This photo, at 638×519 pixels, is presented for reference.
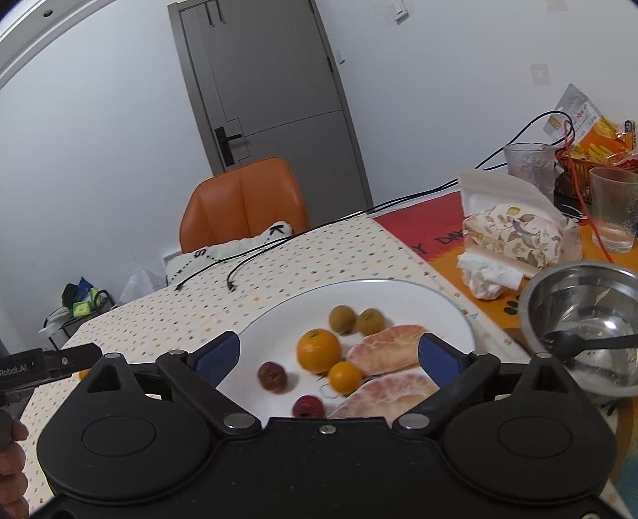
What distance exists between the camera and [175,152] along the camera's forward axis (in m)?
1.50

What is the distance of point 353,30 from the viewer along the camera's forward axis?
115.5 cm

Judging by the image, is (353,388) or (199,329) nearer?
(353,388)

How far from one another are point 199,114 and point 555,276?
1790mm

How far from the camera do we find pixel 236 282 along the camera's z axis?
48.8 cm

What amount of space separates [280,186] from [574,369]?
86.3 centimetres

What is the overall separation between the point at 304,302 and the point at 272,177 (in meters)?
0.69

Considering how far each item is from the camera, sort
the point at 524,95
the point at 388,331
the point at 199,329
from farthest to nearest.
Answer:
the point at 524,95 > the point at 199,329 > the point at 388,331

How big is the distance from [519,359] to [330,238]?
401 mm

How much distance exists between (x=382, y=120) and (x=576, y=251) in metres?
1.28

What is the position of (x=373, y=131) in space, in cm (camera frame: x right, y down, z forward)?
(24.2, -71.1, 149.9)

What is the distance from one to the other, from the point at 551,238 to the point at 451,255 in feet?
0.51

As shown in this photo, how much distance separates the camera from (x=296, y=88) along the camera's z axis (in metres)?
1.55

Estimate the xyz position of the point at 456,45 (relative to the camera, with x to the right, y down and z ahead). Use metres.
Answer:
(0.387, -0.656, 0.660)

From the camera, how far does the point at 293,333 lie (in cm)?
28.9

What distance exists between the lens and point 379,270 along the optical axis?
0.39m

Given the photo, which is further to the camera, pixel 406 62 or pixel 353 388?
pixel 406 62

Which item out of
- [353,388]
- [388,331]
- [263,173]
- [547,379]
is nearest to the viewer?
[547,379]

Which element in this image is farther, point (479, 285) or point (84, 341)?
point (84, 341)

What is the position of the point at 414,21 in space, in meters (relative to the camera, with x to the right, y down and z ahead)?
(0.303, -0.847, 0.756)

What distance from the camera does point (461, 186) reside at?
1.056ft

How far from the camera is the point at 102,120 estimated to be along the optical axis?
127.9 cm

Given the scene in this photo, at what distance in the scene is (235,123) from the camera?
153.6cm
